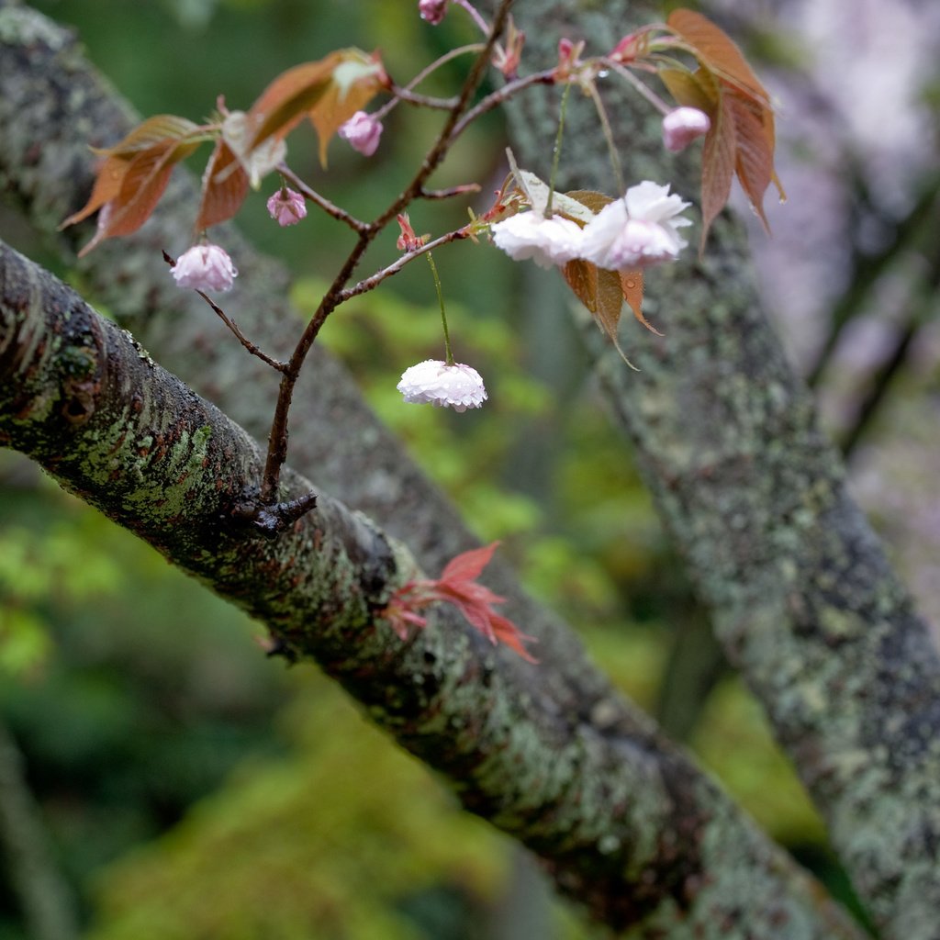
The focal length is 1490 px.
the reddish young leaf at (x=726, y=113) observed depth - 20.9in
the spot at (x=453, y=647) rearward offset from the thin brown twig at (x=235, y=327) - 10.4in
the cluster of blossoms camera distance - 20.0in
